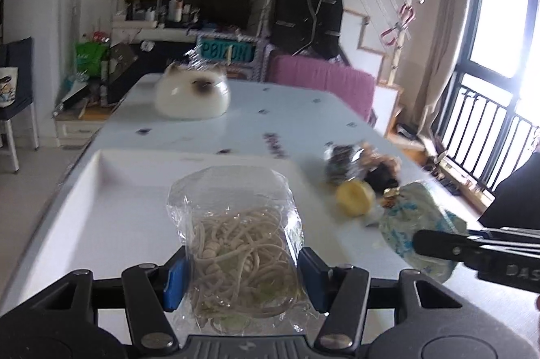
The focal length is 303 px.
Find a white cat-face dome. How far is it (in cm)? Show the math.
Pixel: (192, 93)
Edges: (189, 119), (194, 69)
Apparent size = √((194 − 189)² + (119 − 69)²) = 50 px
Actual size ≈ 11.0 cm
Distance from the camera = focal length × actual size ÷ apparent size = 303 × 11.0 ÷ 50 = 66.7 cm
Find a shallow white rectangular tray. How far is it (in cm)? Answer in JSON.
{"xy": [117, 194], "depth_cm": 37.6}
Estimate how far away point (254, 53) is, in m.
1.852
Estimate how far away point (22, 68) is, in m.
1.419
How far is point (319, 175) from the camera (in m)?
0.512
